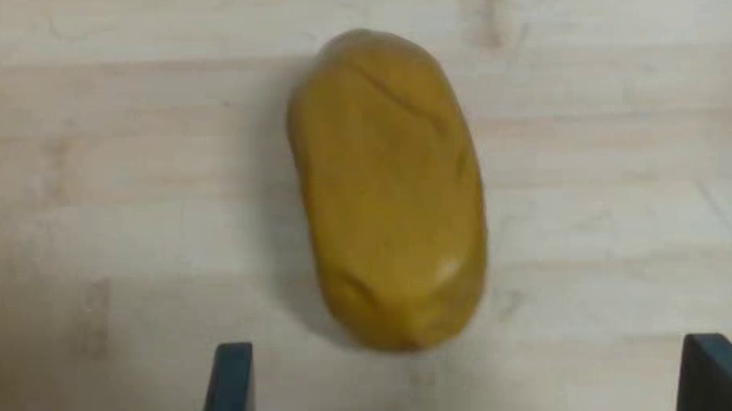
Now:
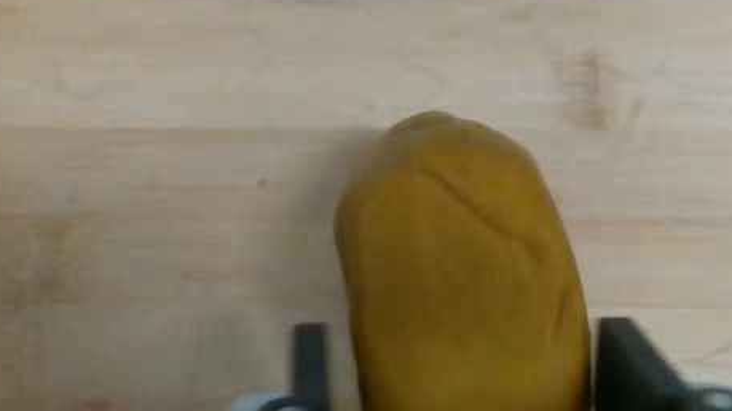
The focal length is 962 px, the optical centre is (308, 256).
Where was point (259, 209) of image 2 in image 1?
[224, 124]
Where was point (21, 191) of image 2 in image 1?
[27, 118]
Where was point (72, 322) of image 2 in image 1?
[76, 220]
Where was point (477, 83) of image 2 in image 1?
[397, 16]
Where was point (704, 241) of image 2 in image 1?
[580, 132]
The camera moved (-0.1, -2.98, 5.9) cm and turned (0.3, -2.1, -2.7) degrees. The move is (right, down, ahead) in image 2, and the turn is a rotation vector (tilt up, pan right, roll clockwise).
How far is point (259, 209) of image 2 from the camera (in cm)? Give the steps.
Match in image 1: (224, 124)
Lens distortion: small
Without the rotation = (224, 124) rotated by (-0.3, 2.1, 2.7) degrees = (266, 126)
Disparity in y = 126 - 209 = -83 px
Pixels from centre = 126 - 256 = -130 px
Depth = (focal length × move down - pixels from centre × move ahead) / disparity = (962 × (-2.98) - (-130) × 5.9) / (-83) = (-2866.76 - (-767)) / (-83) = -2099.76 / (-83) = 25.3 cm
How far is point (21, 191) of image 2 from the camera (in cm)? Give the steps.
Match in image 1: (27, 118)
Lens distortion: small
Without the rotation = (27, 118) rotated by (-0.3, 2.1, 2.7) degrees = (72, 112)
Disparity in y = 112 - 191 = -79 px
Pixels from centre = 112 - 256 = -144 px
Depth = (focal length × move down - pixels from centre × move ahead) / disparity = (962 × (-2.98) - (-144) × 5.9) / (-79) = (-2866.76 - (-849.6)) / (-79) = -2017.16 / (-79) = 25.5 cm
